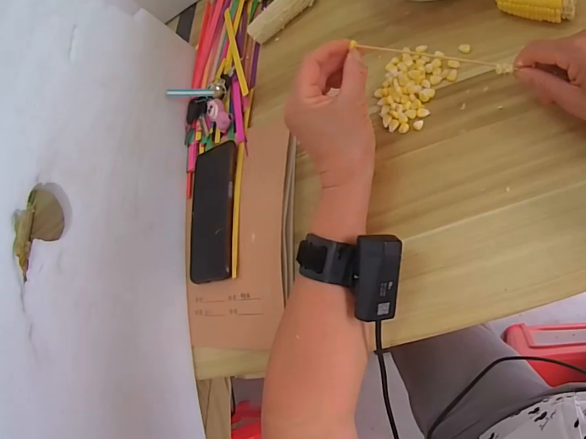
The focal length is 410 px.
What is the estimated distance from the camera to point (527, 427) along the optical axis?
0.910 feet

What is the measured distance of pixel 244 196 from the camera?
0.476 metres

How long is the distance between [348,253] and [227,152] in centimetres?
24.0

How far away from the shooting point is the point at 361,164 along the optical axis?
13.13 inches

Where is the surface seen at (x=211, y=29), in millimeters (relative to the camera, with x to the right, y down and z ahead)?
(-153, -291, 604)

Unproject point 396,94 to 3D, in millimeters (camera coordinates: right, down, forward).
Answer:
(101, -128, 396)

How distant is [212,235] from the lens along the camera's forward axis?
485 mm

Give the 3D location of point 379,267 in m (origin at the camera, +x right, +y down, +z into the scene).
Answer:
(0.066, 0.037, 0.307)

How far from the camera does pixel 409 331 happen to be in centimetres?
34.0

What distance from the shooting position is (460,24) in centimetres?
38.3

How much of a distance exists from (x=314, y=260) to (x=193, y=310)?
23.0 cm

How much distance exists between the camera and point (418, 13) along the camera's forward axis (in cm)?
41.6

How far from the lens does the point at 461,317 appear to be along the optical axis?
0.319 meters

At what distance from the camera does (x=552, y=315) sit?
860 millimetres

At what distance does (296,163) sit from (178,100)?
228 mm

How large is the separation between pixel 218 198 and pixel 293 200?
0.105 metres
